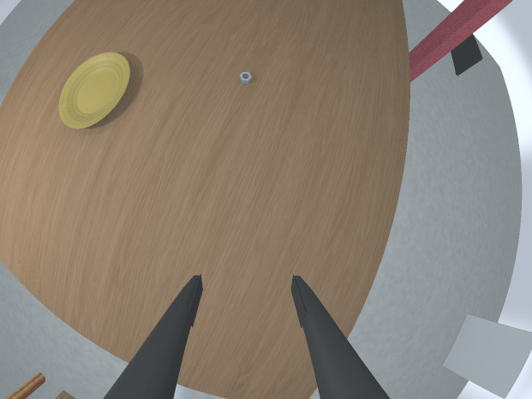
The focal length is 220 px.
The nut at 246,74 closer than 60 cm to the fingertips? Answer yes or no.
Yes
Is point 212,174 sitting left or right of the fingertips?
Left
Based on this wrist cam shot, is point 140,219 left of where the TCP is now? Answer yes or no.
Yes
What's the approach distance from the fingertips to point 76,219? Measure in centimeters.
Roughly 15.7 cm
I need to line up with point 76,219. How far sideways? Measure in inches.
12.4 in to the left
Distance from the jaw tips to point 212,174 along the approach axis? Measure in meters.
Roughly 0.204 m
